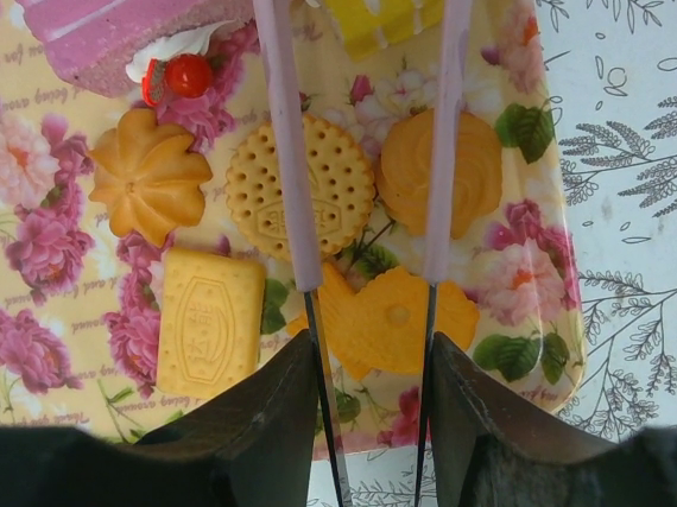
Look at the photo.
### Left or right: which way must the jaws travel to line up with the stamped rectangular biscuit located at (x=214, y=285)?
left

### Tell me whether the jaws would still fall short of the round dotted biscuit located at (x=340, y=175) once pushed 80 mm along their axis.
no

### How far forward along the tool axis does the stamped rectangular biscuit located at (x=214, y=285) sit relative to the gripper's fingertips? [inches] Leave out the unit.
1.2

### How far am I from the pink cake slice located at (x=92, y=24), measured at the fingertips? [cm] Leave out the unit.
11.8

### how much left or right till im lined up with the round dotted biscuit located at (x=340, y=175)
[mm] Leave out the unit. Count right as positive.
-10

